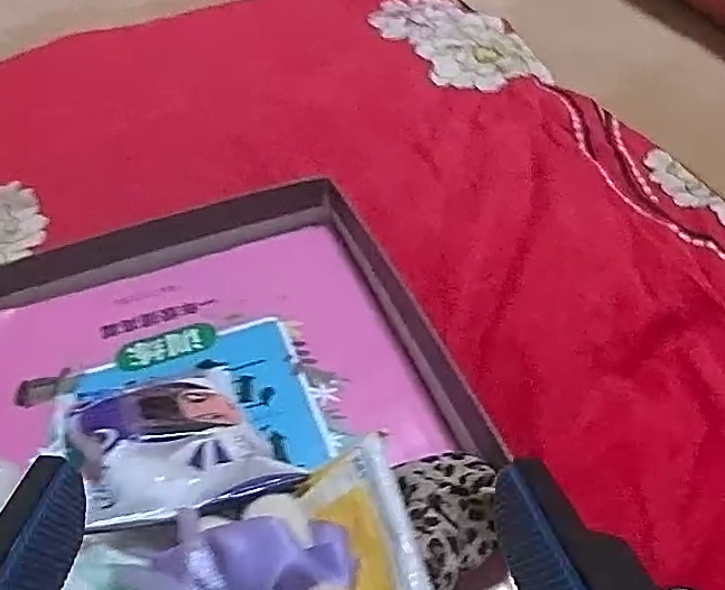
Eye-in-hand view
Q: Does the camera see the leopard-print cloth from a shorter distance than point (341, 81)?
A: yes
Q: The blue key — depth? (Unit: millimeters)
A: I can't see the blue key here.
